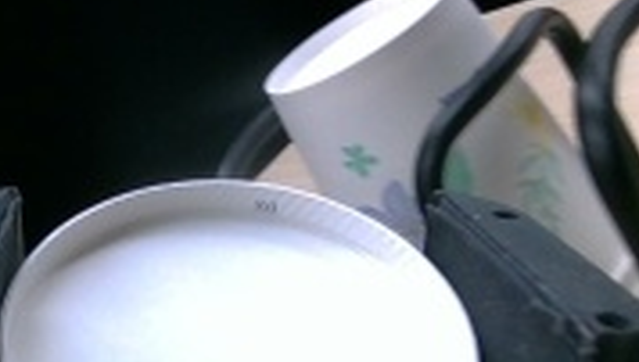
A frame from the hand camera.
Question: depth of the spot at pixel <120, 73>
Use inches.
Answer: 53.2 in

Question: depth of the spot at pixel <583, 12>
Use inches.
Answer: 21.3 in

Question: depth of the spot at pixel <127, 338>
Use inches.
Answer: 3.3 in

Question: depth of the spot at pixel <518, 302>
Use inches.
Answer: 3.4 in

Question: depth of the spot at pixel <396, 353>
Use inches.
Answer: 3.4 in

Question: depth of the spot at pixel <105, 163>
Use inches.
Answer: 51.7 in

